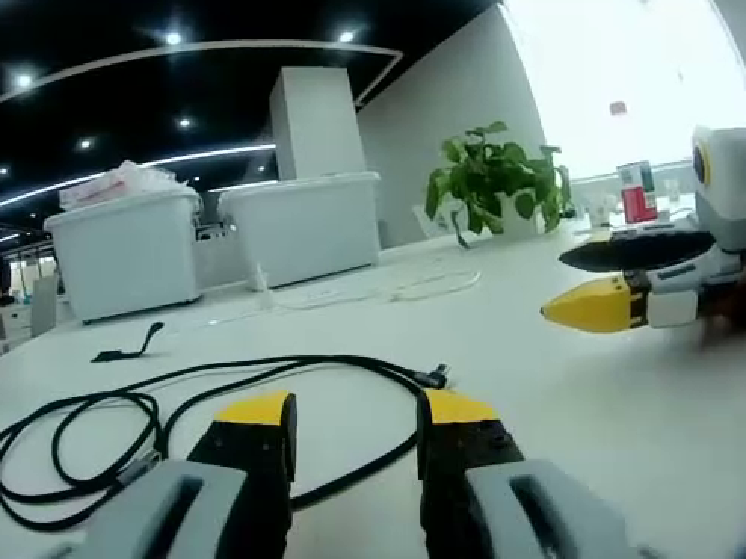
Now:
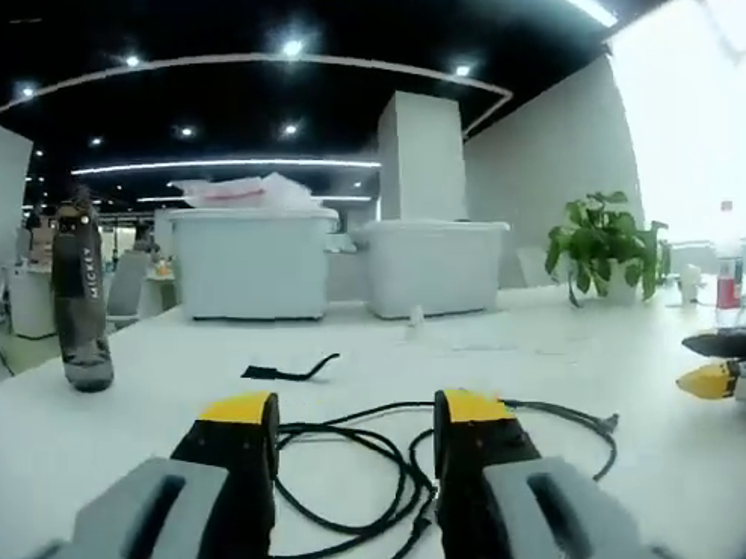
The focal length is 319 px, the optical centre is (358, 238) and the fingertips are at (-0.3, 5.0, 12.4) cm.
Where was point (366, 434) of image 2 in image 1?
[143, 396]
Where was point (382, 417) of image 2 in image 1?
[182, 381]
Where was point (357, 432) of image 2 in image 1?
[141, 395]
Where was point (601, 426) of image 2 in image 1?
[419, 382]
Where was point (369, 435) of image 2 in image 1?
[147, 397]
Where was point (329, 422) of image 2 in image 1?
[124, 389]
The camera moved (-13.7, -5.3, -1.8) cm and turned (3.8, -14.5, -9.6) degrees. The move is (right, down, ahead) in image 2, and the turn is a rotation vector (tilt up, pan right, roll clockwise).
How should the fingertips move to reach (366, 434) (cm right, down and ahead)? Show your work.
Match in image 1: (143, 396)
Lens distortion: too large to triangulate
Estimated depth ≈ 23.2 cm
Right of the camera ≈ 0.7 cm
Down from the camera ≈ 16.4 cm
From the fingertips = (right, down, depth) - fingertips = (0.7, 16.4, 23.2) - (-0.3, 5.0, 12.4) = (1.0, 11.4, 10.8) cm
Between the fingers? no
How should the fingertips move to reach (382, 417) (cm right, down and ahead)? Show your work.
Match in image 1: (182, 381)
Lens distortion: too large to triangulate
Estimated depth ≈ 27.8 cm
Right of the camera ≈ 2.4 cm
Down from the camera ≈ 17.6 cm
From the fingertips = (right, down, depth) - fingertips = (2.4, 17.6, 27.8) - (-0.3, 5.0, 12.4) = (2.7, 12.6, 15.4) cm
Between the fingers? no
